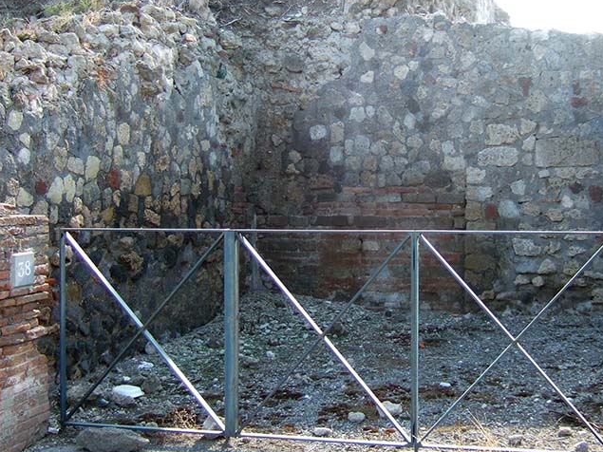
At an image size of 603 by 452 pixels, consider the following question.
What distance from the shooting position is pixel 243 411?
5.86 meters

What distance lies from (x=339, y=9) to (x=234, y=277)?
15.4ft

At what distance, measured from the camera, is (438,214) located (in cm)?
838

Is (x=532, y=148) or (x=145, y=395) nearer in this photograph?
(x=145, y=395)

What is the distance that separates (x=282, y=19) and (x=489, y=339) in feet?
13.6

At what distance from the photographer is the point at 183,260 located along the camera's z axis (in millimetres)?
7672

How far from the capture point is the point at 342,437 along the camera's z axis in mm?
5316

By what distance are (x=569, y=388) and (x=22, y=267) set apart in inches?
156

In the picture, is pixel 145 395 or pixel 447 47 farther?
pixel 447 47

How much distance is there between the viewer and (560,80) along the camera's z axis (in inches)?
312

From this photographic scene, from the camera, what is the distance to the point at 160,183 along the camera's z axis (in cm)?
738

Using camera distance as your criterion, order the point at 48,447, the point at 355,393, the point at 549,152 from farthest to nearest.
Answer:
the point at 549,152 → the point at 355,393 → the point at 48,447

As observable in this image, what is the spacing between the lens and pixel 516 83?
26.4ft

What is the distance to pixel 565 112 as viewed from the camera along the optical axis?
311 inches

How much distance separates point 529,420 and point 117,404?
289 centimetres

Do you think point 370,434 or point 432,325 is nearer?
point 370,434

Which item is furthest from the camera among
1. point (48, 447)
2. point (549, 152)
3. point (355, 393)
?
point (549, 152)

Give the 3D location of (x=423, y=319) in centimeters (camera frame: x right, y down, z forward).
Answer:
(122, 94, 817)

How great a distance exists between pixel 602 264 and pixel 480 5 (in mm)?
6660

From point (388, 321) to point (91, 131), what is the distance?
3.51m

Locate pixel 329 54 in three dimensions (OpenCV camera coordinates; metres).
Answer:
(0.30, -1.84, 8.76)

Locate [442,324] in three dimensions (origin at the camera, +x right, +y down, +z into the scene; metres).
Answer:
(1.39, 0.97, 8.03)

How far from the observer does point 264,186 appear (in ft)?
29.5
